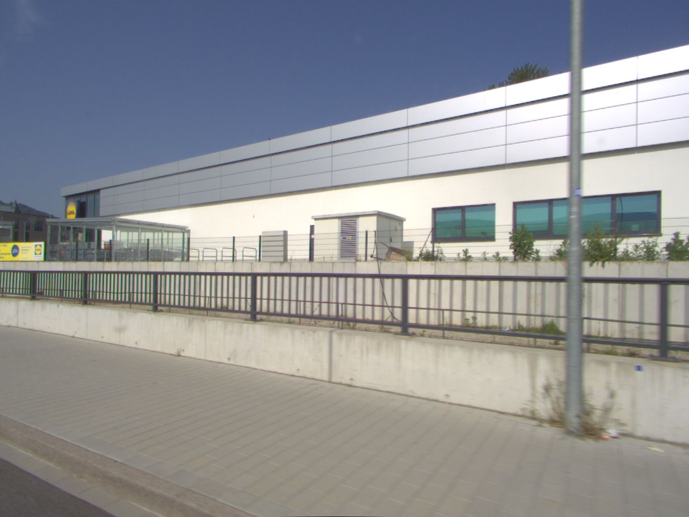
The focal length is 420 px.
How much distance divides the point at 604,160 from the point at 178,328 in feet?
50.2

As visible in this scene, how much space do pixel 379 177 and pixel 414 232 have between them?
309 centimetres

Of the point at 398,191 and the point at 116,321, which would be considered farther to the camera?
the point at 398,191

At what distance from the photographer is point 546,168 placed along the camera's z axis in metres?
16.3

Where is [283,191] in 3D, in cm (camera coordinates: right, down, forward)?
(-338, -352, 2336)

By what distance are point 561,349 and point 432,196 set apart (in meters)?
10.3

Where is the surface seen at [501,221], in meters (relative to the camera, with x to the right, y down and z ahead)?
(6.29, -1.41, 17.13)

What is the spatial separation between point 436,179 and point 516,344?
33.0ft

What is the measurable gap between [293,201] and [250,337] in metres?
17.6

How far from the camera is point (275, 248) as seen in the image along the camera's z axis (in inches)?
694

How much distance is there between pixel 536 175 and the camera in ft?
54.2

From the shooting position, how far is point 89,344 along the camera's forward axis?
769 cm

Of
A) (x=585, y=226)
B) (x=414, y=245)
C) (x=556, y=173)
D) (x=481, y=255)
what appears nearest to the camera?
(x=585, y=226)

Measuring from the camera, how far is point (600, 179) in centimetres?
1538

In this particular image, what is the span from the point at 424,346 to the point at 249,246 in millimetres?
16426

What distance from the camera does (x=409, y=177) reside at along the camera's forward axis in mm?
19429

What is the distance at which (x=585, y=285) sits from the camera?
146 inches

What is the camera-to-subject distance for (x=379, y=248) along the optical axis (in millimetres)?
16525

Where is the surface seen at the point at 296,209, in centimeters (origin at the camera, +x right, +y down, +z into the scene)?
(-264, -256, 2306)

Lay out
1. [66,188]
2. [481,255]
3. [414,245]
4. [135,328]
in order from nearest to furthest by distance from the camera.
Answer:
1. [135,328]
2. [481,255]
3. [414,245]
4. [66,188]

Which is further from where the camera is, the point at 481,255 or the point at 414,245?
the point at 414,245

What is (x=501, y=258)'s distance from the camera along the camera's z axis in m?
14.3

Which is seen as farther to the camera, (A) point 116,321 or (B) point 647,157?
(B) point 647,157
